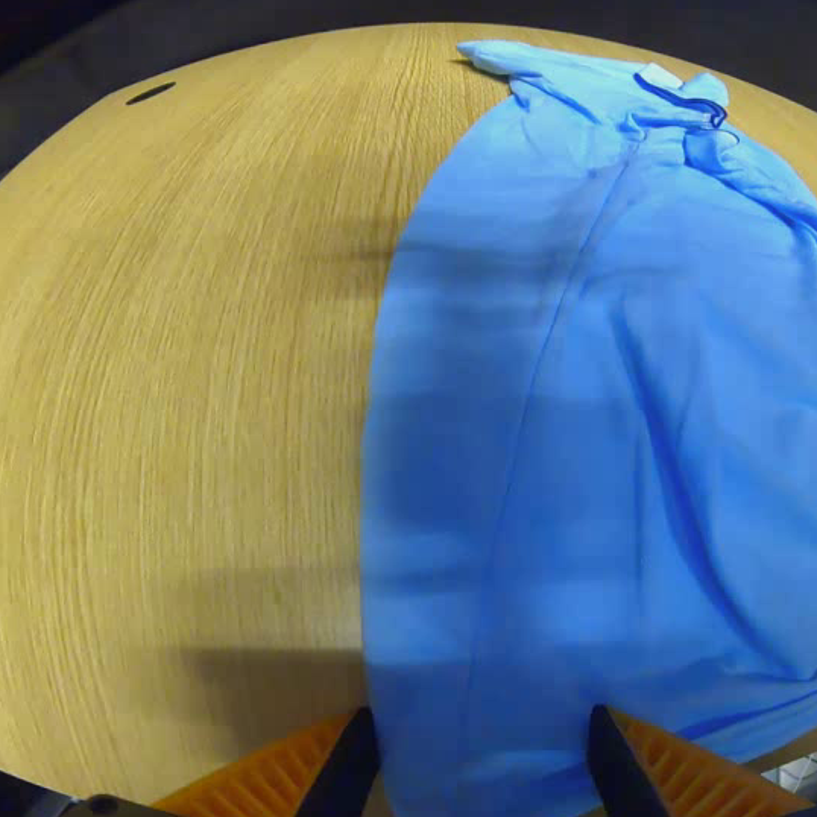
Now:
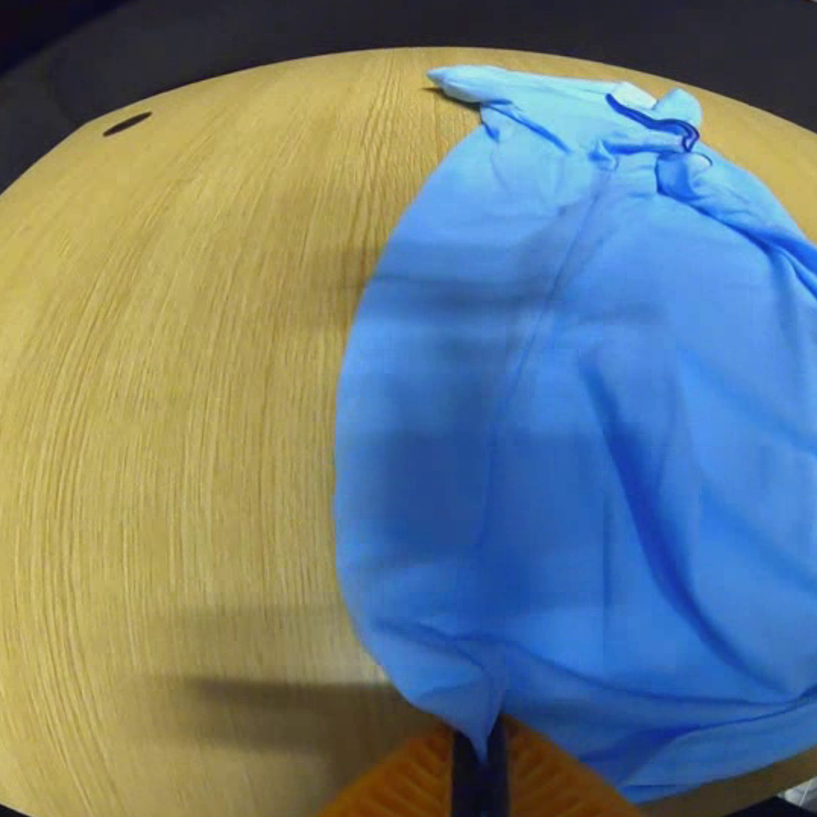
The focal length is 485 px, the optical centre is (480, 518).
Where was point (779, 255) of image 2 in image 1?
[803, 230]
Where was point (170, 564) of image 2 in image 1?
[188, 498]
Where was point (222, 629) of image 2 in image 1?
[238, 564]
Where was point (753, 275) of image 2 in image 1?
[777, 246]
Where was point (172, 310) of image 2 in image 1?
[200, 255]
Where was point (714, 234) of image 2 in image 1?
[740, 206]
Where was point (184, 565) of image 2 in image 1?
[202, 499]
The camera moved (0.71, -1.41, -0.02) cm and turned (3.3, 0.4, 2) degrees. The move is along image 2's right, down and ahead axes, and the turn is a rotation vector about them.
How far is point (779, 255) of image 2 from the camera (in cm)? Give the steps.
In image 1: (803, 230)
Lens distortion: too large to triangulate
Estimated depth ≈ 20.1 cm
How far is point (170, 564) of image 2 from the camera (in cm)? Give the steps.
In image 1: (188, 498)
Lens distortion: too large to triangulate
Estimated depth ≈ 14.5 cm
